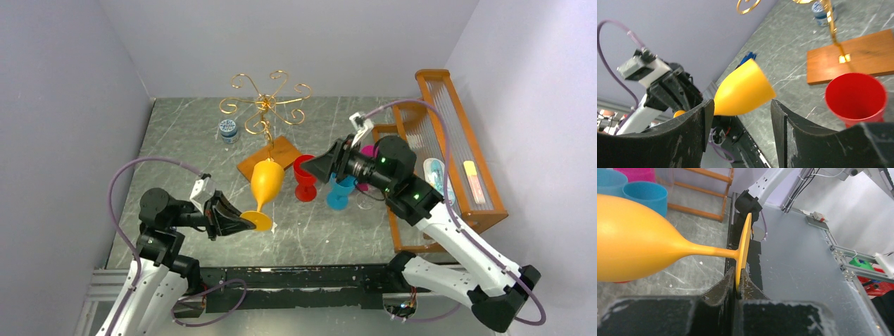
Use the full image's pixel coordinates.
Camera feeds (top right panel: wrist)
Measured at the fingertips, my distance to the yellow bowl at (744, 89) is 8.8cm.
